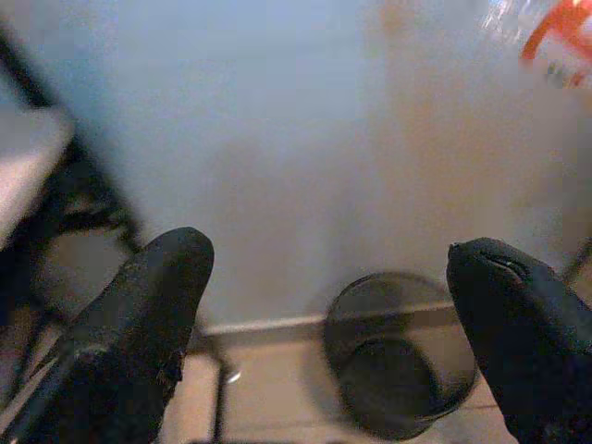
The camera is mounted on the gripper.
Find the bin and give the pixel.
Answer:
[397, 361]
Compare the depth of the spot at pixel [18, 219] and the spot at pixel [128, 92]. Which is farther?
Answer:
the spot at pixel [128, 92]
